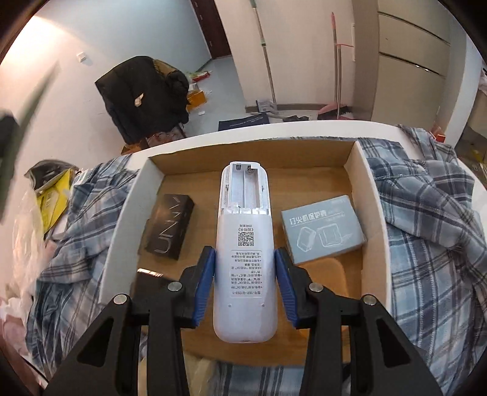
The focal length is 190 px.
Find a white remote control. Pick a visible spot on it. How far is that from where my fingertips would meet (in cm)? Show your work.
Where the fingertips would meet: at (244, 255), depth ≈ 12.9 cm
White remote control: at (243, 252), depth ≈ 10.8 cm
Ahead = object depth - fingertip depth = 10.8 - 12.9 = -2.1 cm
Right of the fingertips ≈ -0.1 cm
Down from the fingertips ≈ -0.7 cm
Straight-line distance = sqrt(ahead^2 + right^2 + down^2) = sqrt((-2.1)^2 + (-0.1)^2 + (-0.7)^2) = 2.2 cm
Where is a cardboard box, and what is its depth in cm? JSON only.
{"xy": [121, 231], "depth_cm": 16.7}
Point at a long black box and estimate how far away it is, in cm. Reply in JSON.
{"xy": [170, 227], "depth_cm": 17.6}
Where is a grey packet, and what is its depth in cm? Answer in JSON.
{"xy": [322, 233], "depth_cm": 13.8}
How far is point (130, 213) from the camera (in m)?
0.18
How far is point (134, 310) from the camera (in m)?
0.06
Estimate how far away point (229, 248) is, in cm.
11.0
